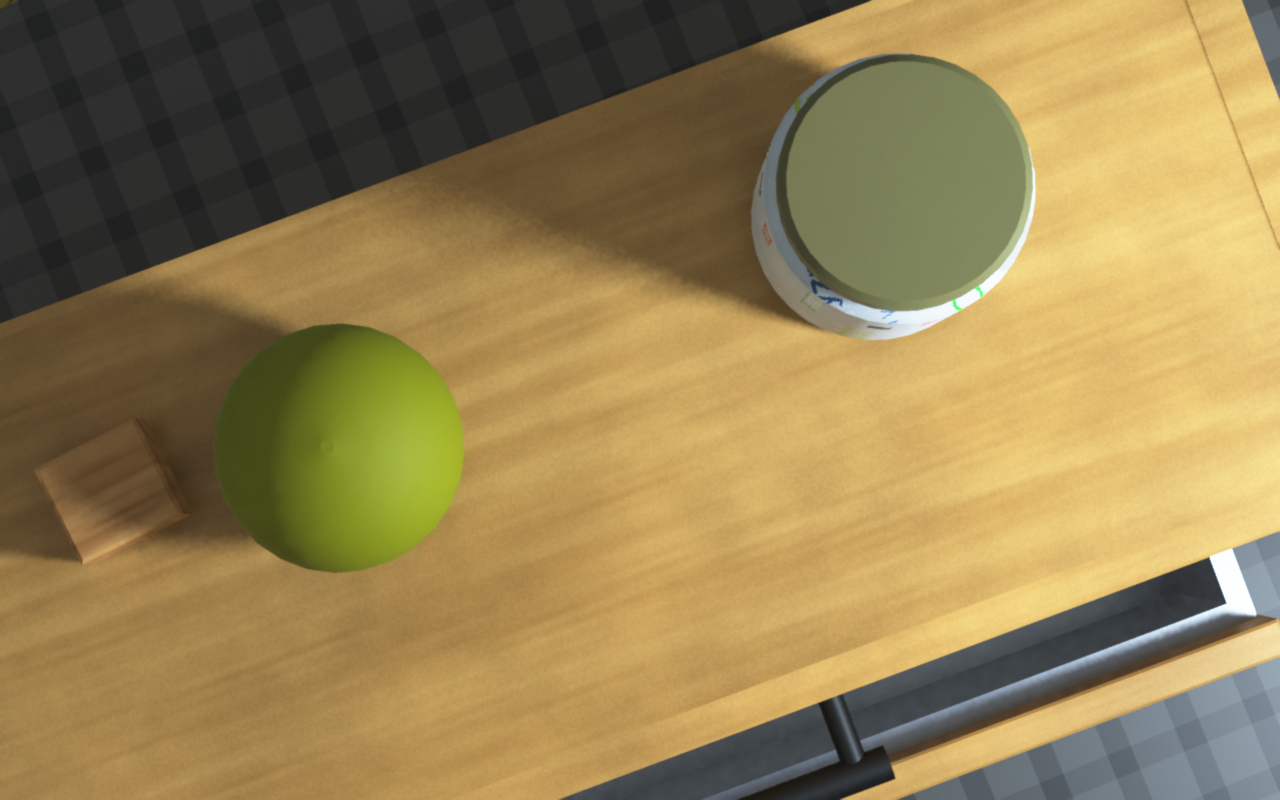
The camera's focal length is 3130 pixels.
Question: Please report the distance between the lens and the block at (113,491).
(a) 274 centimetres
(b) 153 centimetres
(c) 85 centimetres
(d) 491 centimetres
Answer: c

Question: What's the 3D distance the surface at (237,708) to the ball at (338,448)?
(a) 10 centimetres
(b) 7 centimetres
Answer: a

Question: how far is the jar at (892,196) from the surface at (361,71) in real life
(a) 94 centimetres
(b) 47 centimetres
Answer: b

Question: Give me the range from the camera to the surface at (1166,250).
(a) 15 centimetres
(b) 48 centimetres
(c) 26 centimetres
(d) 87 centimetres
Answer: d

